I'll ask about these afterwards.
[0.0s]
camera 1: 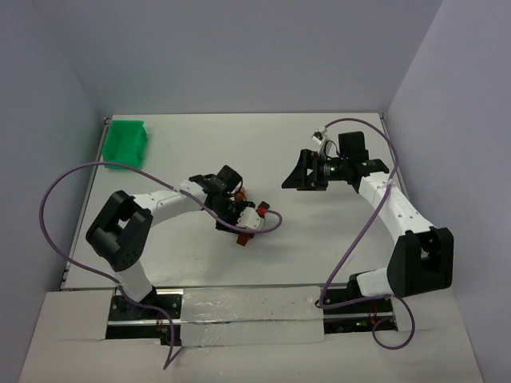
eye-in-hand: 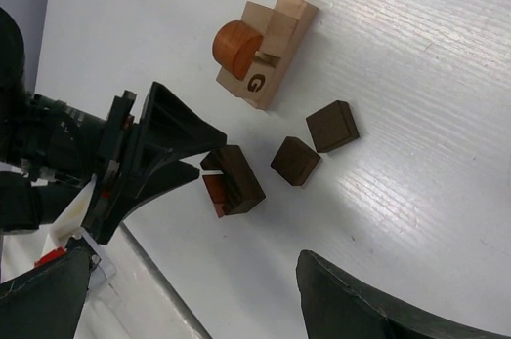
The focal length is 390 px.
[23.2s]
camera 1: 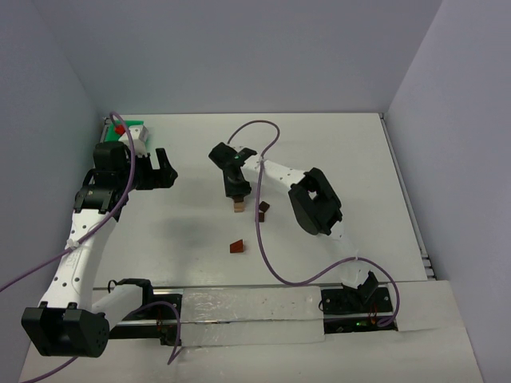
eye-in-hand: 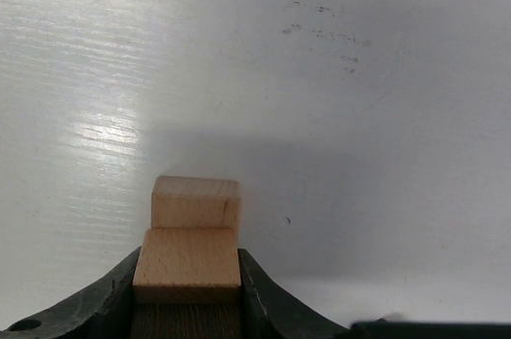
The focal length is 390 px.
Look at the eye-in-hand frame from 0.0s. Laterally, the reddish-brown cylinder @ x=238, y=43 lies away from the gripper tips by 0.027 meters to the right.
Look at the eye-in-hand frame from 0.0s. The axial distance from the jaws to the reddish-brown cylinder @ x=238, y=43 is 0.192 meters.
